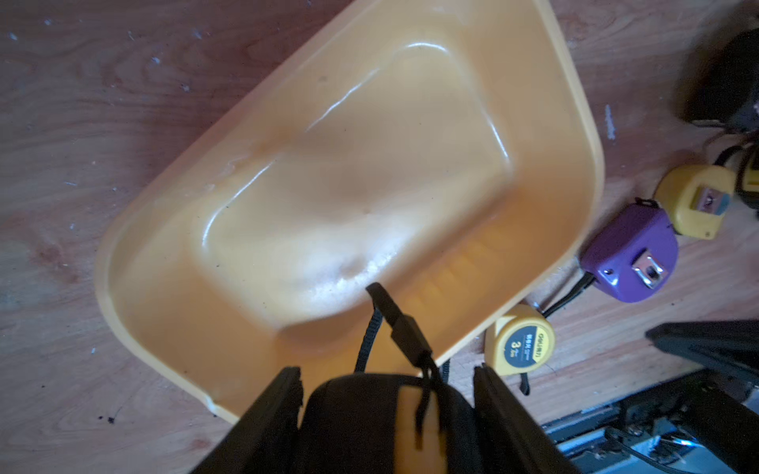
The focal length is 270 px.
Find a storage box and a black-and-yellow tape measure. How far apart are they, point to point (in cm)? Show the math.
Storage box: at (164, 287), depth ≈ 15.3 cm
Black-and-yellow tape measure: at (370, 418), depth ≈ 7.0 cm
Difference across the image ≈ 12.3 cm
Depth difference = 15.3 − 7.0 = 8.3 cm
Total distance = √(difference across the image² + depth difference²) = √(12.3² + 8.3²) = 14.8 cm
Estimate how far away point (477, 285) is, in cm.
18.4
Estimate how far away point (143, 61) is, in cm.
14.8
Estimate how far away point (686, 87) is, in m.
0.22
